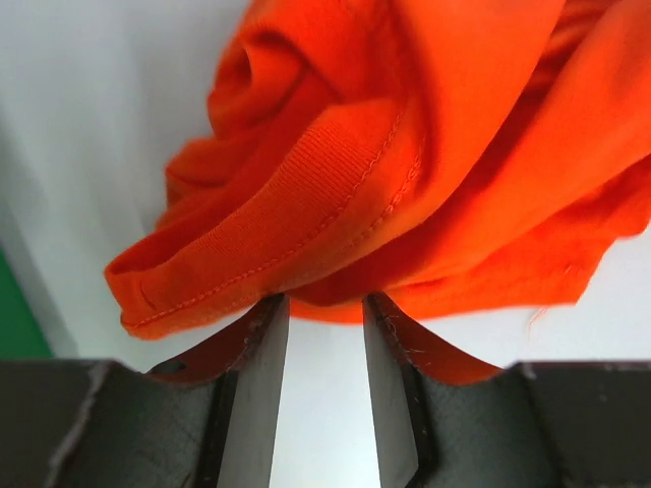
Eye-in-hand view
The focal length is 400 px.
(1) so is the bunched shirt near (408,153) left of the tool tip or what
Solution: No
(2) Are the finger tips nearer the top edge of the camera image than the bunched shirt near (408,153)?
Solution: No
